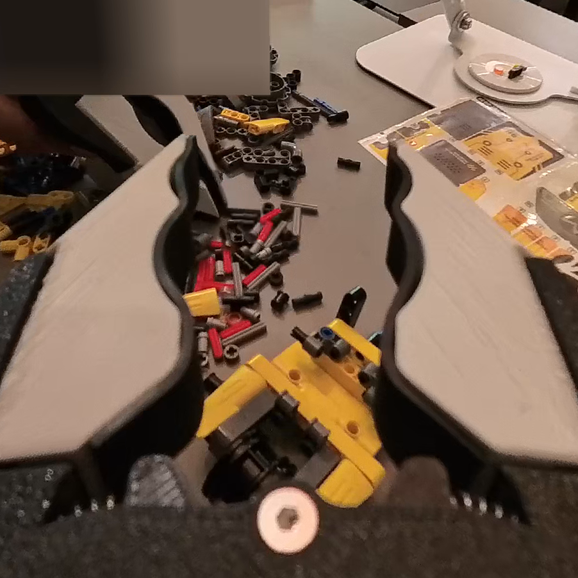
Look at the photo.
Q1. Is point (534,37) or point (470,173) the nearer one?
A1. point (470,173)

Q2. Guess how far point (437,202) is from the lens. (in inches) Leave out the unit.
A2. 4.1

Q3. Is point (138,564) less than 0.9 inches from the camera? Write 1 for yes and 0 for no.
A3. 0

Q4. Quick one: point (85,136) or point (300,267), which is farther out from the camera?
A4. point (300,267)

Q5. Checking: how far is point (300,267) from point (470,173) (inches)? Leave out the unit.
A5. 5.7

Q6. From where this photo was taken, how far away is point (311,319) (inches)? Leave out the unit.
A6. 10.7

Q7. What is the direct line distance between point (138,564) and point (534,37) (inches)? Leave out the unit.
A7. 22.5

